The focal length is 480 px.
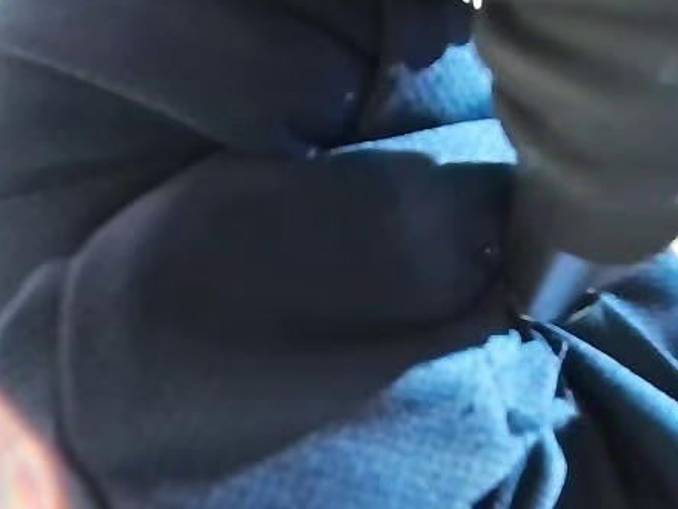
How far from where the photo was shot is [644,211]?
0.065 metres

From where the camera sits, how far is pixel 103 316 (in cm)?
7.2

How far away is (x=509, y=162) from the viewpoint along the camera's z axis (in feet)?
0.276

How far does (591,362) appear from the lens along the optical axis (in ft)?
0.332

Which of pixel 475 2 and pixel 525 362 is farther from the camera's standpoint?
pixel 525 362

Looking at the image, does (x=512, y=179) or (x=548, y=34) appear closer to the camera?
(x=548, y=34)

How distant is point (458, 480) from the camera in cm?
7.3

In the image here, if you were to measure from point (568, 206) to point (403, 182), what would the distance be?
2.4 cm

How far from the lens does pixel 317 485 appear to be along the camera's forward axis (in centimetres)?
7.0

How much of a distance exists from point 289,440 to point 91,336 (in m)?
0.033

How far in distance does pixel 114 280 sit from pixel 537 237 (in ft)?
0.213

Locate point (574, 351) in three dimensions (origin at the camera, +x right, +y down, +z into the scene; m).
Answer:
(0.050, 0.021, 0.102)

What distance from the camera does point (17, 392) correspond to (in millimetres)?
75

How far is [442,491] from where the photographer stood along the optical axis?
0.073m

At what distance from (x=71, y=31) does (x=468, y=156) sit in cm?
6.5

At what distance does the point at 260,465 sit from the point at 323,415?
0.012 m

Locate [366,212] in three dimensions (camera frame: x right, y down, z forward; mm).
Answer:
(4, -7, 76)

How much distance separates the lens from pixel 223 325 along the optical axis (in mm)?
74

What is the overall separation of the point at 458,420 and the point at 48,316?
0.066 metres

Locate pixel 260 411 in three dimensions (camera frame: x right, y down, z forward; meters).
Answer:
(-0.012, 0.024, 0.072)
